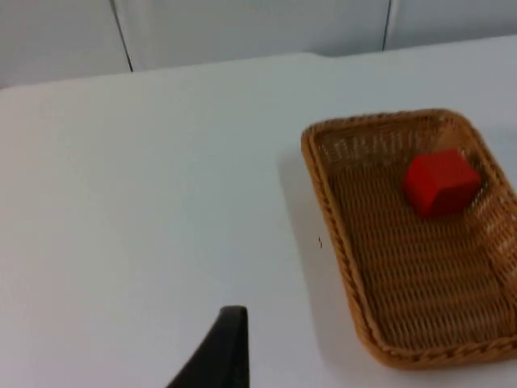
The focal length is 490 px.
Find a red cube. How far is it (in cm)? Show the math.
Location: (442, 183)
Opposite edges: (436, 153), (447, 213)
Span in pixels = √((447 - 436)² + (213 - 153)²) = 61 px
True span ≈ 6.3 cm
Depth = focal length · true span / span in pixels = 490 · 6.3 / 61 = 50.6 cm
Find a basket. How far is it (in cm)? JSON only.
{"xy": [431, 283], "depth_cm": 46.7}
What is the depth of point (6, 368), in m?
0.441
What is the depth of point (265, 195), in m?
0.573
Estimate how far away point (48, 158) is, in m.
0.634
